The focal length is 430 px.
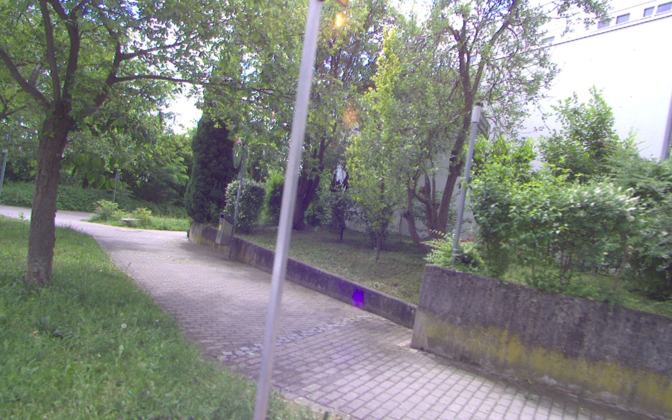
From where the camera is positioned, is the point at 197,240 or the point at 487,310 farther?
the point at 197,240

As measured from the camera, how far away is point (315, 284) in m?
8.51

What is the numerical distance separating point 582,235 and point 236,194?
34.7ft

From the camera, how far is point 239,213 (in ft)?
43.1

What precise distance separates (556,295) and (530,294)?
10.1 inches

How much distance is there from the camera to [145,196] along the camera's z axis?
3062 cm

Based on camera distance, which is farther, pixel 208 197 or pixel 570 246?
pixel 208 197

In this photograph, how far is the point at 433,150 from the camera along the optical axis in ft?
26.7

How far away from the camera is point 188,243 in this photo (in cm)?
1497

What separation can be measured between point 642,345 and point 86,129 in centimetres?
616

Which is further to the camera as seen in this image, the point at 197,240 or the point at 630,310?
the point at 197,240

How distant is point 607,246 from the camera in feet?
17.6

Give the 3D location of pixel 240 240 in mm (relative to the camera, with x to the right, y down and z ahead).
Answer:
(-2664, 833, 11981)

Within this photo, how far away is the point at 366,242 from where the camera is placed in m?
12.6

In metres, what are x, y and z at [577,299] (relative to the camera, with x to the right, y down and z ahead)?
(2.50, 0.89, 4.43)

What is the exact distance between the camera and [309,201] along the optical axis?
588 inches

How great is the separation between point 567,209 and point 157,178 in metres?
30.4

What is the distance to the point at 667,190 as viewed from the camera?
14.0 ft

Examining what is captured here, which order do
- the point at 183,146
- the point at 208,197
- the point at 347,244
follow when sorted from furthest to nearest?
the point at 183,146 > the point at 208,197 > the point at 347,244

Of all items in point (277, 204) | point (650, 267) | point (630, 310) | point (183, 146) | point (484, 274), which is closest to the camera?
point (630, 310)

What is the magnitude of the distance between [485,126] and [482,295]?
7.16ft

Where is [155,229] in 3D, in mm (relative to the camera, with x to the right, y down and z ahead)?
(-8102, 849, 19235)

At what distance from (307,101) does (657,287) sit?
19.6 feet
